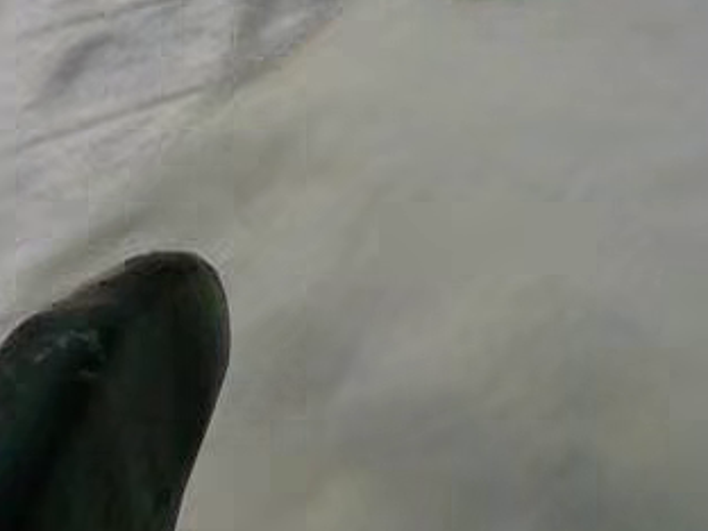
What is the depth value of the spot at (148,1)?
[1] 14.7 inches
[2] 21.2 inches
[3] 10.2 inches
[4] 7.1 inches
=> 2
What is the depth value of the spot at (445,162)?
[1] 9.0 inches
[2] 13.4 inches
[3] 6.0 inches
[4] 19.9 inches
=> 1
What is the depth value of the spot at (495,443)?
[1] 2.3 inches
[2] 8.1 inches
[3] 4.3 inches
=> 2
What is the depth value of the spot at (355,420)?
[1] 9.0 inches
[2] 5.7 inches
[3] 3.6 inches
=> 1
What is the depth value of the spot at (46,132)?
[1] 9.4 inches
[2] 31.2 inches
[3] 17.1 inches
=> 3
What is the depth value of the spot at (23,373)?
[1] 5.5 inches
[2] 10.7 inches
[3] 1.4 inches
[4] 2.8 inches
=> 4
